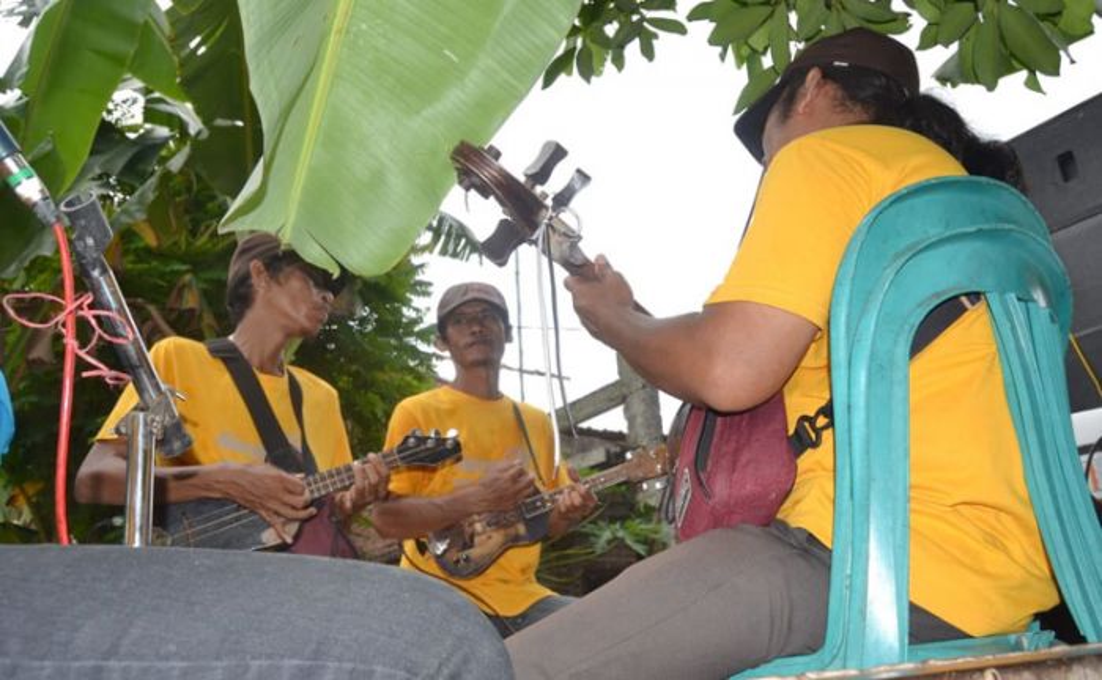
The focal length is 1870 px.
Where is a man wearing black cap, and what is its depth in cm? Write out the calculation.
Position in the image: (786, 350)
Endpoints: (758, 661), (890, 38)
Apparent size = √((890 - 758)² + (661 - 38)²) = 637 px
Actual size ≈ 78.0 cm
Depth = focal length · actual size / apparent size = 1870 · 78.0 / 637 = 229.0 cm
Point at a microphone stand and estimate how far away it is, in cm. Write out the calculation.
Position in the image: (136, 361)
Endpoints: (85, 194), (148, 543)
Apparent size = √((148 - 85)² + (543 - 194)²) = 355 px
Actual size ≈ 44.0 cm
Depth = focal length · actual size / apparent size = 1870 · 44.0 / 355 = 231.8 cm
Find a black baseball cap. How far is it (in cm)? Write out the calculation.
Position in the image: (832, 55)
Endpoints: (735, 121), (898, 41)
Apparent size = √((898 - 735)² + (121 - 41)²) = 182 px
Actual size ≈ 26.2 cm
Depth = focal length · actual size / apparent size = 1870 · 26.2 / 182 = 269.2 cm
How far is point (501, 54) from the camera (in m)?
1.94
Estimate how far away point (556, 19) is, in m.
1.94
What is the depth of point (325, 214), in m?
1.98
